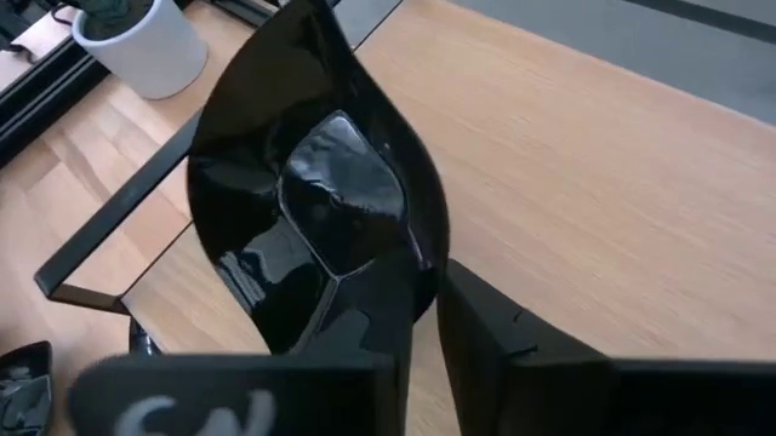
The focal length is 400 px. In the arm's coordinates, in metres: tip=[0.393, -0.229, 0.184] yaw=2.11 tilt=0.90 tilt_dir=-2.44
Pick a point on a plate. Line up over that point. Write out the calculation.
Plate: pixel (318, 218)
Spot straight below the gripper: (435, 317)
Gap right in the image: about -0.030 m
Gap up in the image: about 0.020 m
Image right, in the arm's axes = (cos(yaw), sin(yaw)) = (cos(2.11), sin(2.11)) = (-0.513, 0.858)
Image up, in the arm's axes = (-sin(yaw), cos(yaw)) = (-0.858, -0.513)
Move = gap right * image right + gap up * image up = -0.030 * (-0.513, 0.858) + 0.020 * (-0.858, -0.513) = (-0.002, -0.036) m
New position = tip + move = (0.393, -0.229) + (-0.002, -0.036) = (0.391, -0.265) m
Length of the move = sqrt((-0.002)^2 + (-0.036)^2) = 0.036 m
Lined up to begin with (within 0.02 m)? 0.036 >= 0.02, so no
